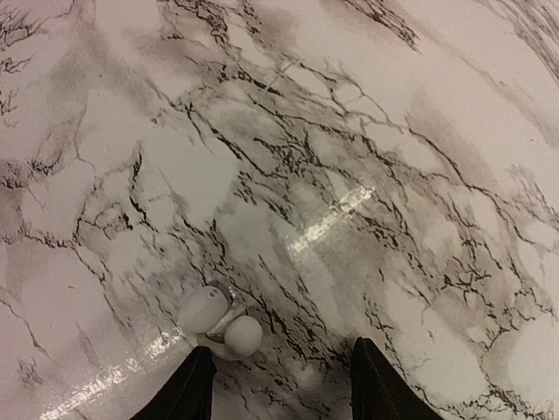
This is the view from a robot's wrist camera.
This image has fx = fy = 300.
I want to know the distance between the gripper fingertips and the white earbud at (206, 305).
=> Distance is 30 millimeters.
